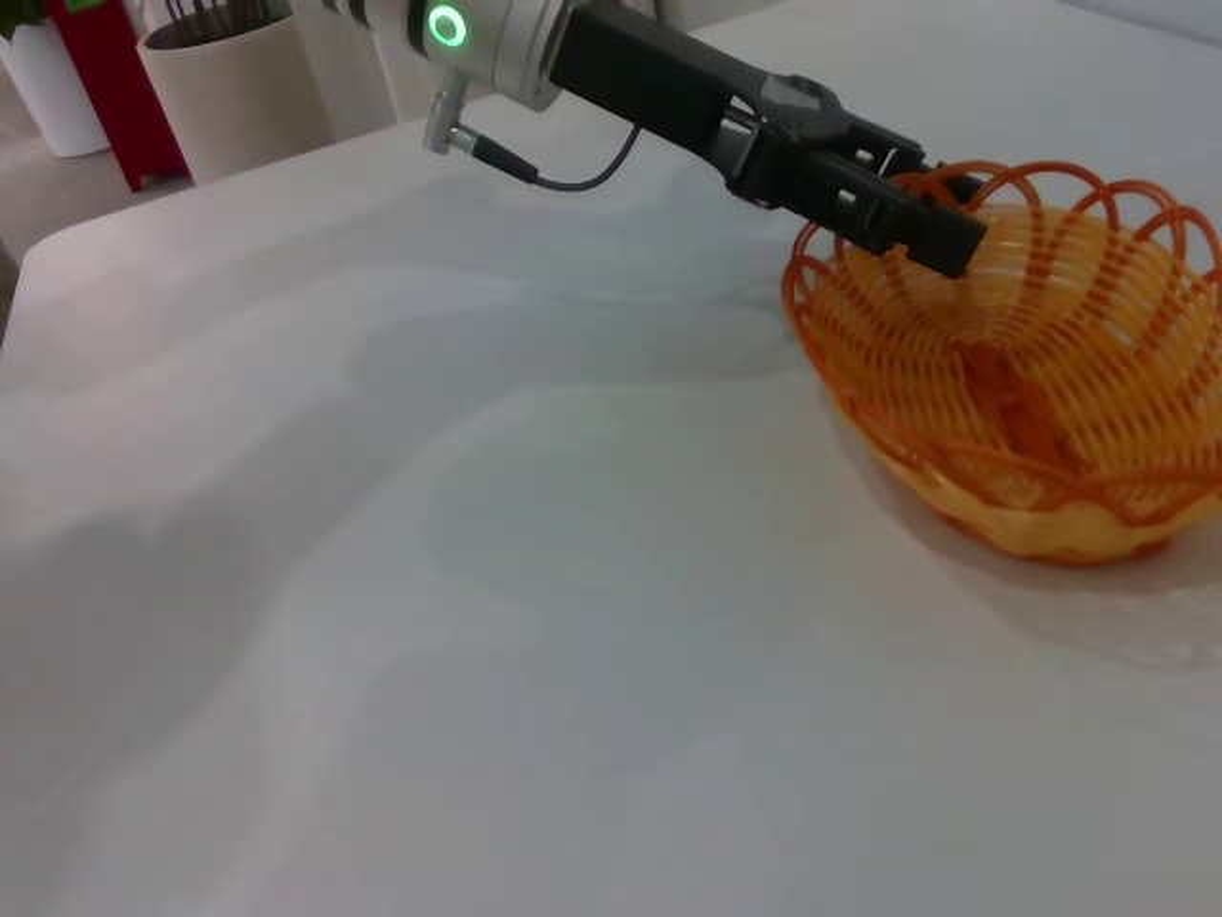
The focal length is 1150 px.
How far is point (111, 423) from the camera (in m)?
0.48
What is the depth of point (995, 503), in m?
0.28
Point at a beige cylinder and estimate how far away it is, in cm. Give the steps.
Pixel: (220, 86)
Opposite edges: (160, 103), (304, 52)
Span in pixels = √((304 - 160)² + (103 - 52)²) = 153 px
Physical span ≈ 25.3 cm
Distance = focal length · physical span / span in pixels = 1150 · 25.3 / 153 = 190.2 cm
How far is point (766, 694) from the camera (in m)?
0.29
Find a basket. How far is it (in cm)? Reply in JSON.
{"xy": [1041, 409], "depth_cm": 36.0}
